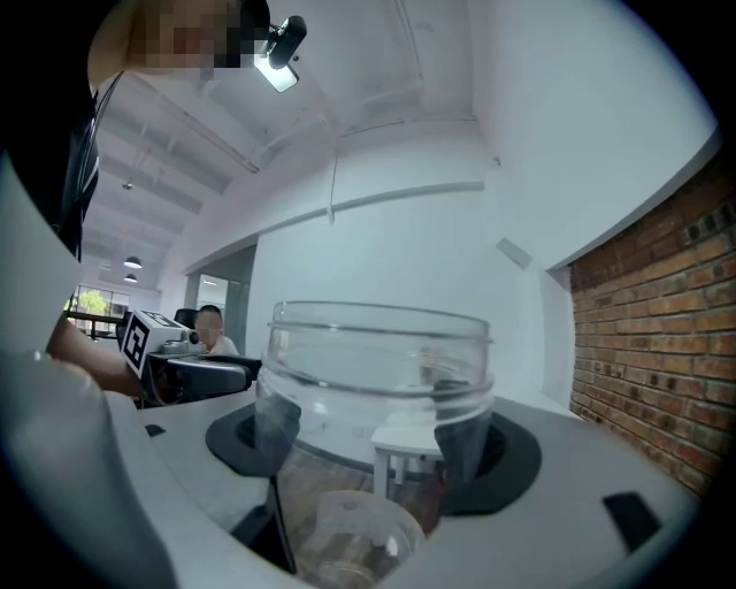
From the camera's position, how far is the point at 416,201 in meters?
1.18

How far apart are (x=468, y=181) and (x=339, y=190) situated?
3.431 feet

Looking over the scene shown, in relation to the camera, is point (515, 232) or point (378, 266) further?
point (378, 266)

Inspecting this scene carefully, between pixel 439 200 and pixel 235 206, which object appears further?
pixel 235 206

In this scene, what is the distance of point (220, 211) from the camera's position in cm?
235.4

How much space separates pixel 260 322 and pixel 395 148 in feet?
6.84

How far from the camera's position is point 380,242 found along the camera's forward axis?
4.072 feet

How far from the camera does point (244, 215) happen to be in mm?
1934

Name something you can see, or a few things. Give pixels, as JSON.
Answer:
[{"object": "cup", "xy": [374, 426]}]

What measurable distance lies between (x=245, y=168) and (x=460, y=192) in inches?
113.89

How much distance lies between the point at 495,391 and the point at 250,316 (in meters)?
2.23

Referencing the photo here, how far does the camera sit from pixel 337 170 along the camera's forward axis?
1.45 meters

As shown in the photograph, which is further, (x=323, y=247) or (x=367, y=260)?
(x=323, y=247)

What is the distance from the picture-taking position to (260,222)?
174.8cm

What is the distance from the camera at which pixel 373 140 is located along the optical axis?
1.36 meters

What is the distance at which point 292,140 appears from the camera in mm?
1771

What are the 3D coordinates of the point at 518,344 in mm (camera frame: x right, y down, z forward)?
(897, 294, 834)

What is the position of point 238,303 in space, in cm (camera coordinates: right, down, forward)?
(-349.8, 20.1, 402.3)
